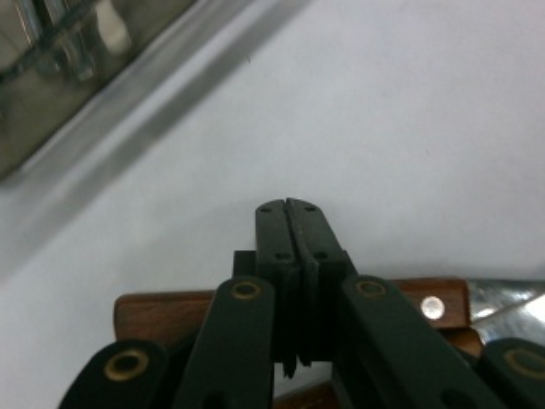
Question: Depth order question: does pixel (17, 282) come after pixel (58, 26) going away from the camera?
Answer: yes

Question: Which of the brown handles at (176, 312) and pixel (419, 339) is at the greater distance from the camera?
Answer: brown handles at (176, 312)

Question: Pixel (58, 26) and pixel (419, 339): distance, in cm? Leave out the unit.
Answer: 10.0

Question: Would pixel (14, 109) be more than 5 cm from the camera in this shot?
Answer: yes

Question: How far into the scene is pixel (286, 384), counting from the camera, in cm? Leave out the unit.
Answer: 9.3

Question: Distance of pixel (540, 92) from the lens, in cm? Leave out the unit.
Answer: 11.3

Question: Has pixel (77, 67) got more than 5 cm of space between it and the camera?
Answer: yes

